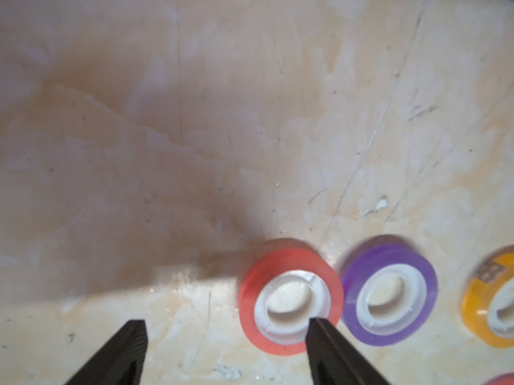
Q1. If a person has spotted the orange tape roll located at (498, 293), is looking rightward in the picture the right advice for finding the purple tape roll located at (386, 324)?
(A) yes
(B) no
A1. B

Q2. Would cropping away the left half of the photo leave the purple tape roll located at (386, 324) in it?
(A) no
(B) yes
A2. B

